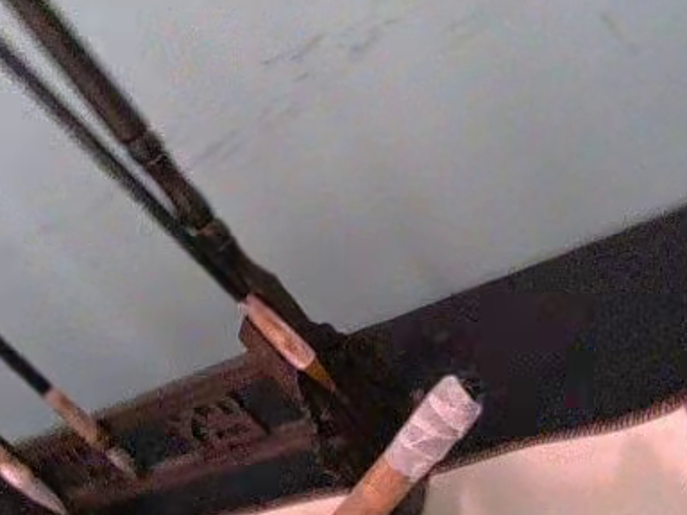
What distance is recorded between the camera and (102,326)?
22.51 inches

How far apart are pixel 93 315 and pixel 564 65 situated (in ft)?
1.306

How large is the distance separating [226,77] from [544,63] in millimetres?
178

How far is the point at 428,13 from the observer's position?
1.218 ft

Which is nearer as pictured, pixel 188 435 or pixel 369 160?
pixel 188 435

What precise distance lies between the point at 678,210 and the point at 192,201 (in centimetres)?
27.1

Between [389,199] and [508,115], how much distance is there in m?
0.089

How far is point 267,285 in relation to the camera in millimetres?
283

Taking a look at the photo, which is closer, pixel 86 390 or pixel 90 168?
pixel 90 168

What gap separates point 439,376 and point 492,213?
0.104 m

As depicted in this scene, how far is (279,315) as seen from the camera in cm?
28.1

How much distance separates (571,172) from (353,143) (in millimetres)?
127

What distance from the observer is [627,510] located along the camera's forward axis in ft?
0.850

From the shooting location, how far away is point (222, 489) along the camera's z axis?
0.433 meters

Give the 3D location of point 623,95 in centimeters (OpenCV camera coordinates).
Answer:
(14.5, -8.4, 37.0)

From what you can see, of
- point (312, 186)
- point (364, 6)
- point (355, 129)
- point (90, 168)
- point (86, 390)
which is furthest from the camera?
point (86, 390)

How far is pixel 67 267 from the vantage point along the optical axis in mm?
542

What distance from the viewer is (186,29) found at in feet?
1.335

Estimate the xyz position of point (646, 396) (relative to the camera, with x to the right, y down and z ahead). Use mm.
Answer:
(133, 61, 300)

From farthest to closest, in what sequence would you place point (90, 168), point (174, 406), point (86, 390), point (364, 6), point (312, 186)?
1. point (86, 390)
2. point (90, 168)
3. point (312, 186)
4. point (364, 6)
5. point (174, 406)

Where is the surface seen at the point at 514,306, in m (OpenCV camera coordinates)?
(0.100, 0.029, 0.410)

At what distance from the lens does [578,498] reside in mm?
276

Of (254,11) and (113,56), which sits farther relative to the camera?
(113,56)
